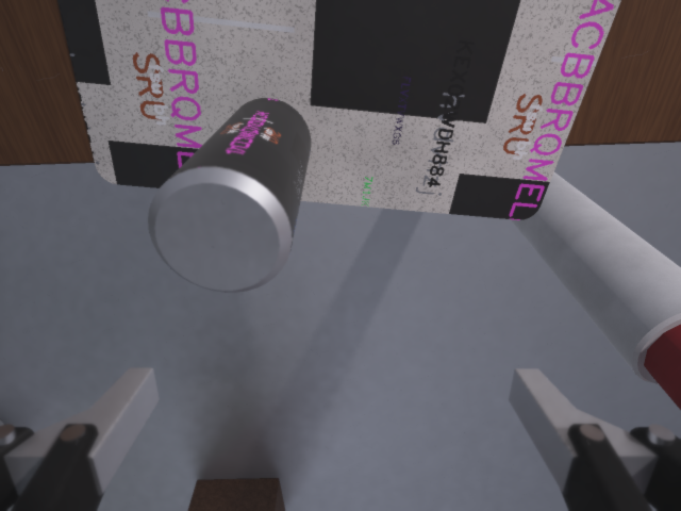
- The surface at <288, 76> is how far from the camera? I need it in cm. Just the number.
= 24.1
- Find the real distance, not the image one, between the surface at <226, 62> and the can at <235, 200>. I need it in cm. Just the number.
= 14.1
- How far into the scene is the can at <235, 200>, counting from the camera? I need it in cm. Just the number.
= 13.9
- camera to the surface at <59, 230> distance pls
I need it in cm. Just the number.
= 121.8
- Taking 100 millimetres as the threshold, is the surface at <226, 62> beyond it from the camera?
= Yes
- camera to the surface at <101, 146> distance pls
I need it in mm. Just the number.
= 263
